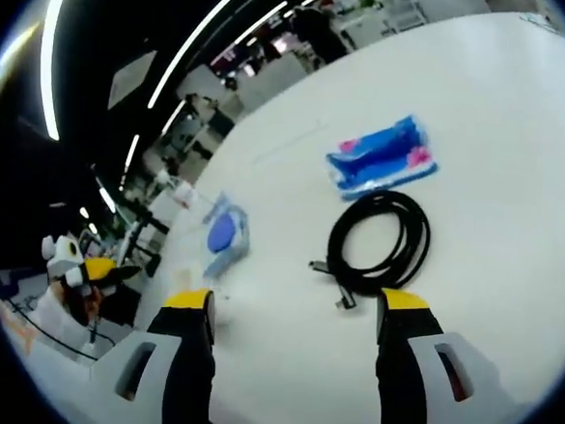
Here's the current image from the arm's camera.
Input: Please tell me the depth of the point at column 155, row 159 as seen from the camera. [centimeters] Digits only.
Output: 437.2
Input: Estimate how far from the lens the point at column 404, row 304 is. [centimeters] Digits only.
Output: 7.9
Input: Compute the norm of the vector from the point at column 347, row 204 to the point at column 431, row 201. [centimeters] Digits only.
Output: 10.4
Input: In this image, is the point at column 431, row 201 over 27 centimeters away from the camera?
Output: Nope.
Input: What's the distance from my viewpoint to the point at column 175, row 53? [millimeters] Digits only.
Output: 2939
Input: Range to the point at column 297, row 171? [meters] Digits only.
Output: 0.363
